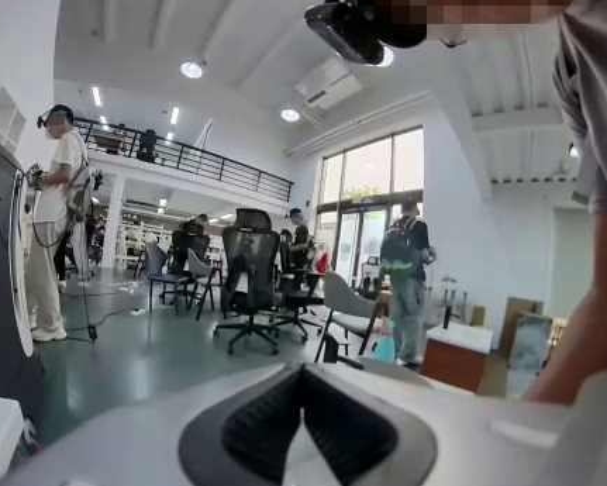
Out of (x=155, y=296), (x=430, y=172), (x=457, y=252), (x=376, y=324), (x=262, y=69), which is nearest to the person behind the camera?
(x=376, y=324)

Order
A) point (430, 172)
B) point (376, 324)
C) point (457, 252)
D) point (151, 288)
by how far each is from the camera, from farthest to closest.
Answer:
point (430, 172) → point (457, 252) → point (151, 288) → point (376, 324)

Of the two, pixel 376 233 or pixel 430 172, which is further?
pixel 376 233

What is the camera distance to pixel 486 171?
2.376 metres

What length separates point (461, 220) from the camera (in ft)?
11.388

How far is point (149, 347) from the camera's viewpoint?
52.43 inches

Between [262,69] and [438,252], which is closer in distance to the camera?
[438,252]

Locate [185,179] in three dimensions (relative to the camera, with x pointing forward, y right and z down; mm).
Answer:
(5137, -3145, -1741)

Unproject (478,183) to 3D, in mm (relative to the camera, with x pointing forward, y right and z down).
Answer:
(2726, 2695, -954)

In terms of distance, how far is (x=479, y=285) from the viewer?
3067mm

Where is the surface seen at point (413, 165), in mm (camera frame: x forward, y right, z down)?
(4572, 2571, -1844)

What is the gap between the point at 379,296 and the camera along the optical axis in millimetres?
3718

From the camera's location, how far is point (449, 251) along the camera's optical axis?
11.675ft

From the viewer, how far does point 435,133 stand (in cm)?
395.3

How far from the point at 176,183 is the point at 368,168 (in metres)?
5.147

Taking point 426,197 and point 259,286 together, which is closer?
point 259,286

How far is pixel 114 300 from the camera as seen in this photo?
2128mm

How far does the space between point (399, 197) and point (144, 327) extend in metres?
5.229

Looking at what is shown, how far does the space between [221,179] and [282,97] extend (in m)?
3.177

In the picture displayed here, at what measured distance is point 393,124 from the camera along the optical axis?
4682 mm

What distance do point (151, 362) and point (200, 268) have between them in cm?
124.4

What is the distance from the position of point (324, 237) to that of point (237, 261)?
4.820 m

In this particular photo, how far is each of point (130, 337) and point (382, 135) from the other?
6.404 meters
